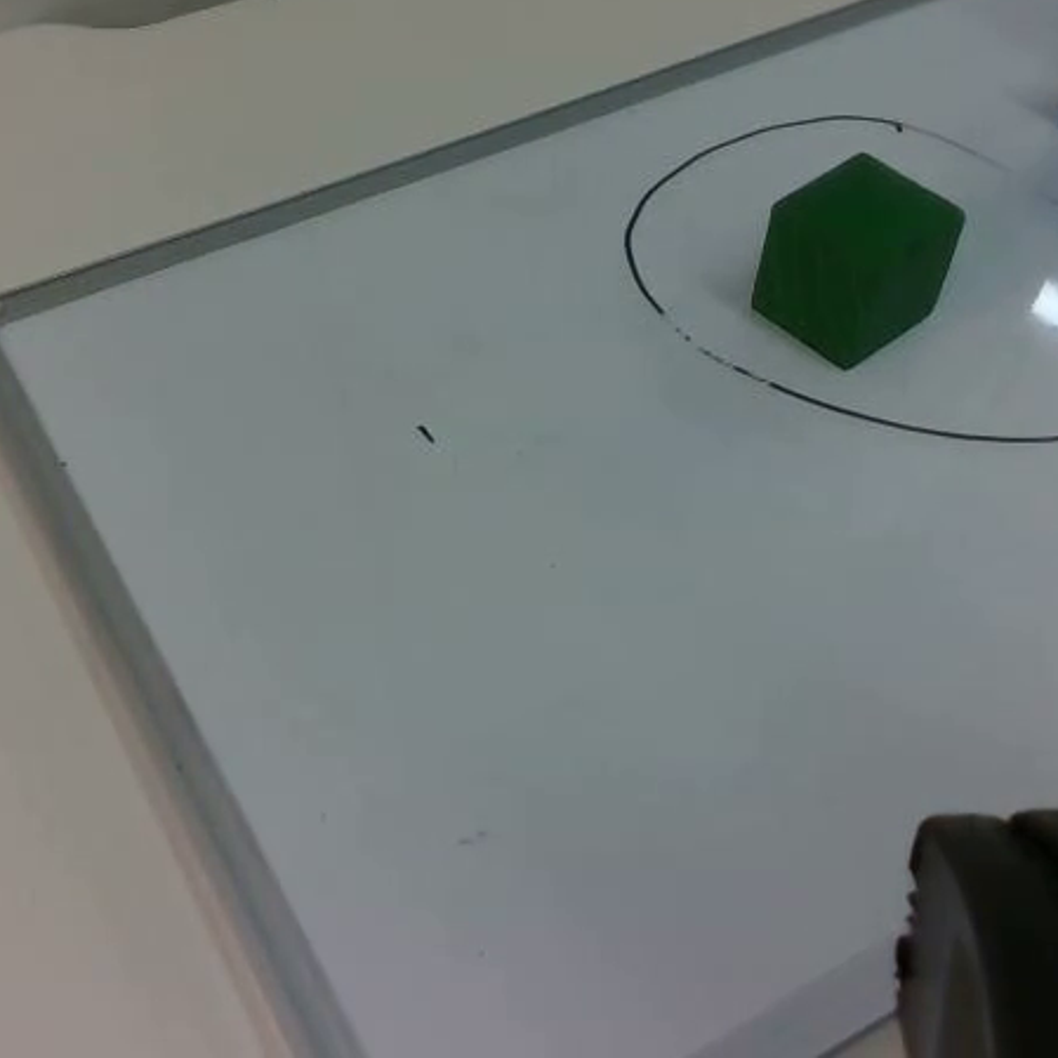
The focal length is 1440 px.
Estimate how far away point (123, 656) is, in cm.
46.4
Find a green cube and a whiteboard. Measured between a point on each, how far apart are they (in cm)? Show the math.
Green cube: at (858, 255), depth ≈ 51.2 cm
Whiteboard: at (569, 627), depth ≈ 46.9 cm
Difference across the image ≈ 16.6 cm
Depth difference = 51.2 − 46.9 = 4.3 cm
Total distance = √(difference across the image² + depth difference²) = √(16.6² + 4.3²) = 17.1 cm
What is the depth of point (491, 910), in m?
0.405
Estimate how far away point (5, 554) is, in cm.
49.3
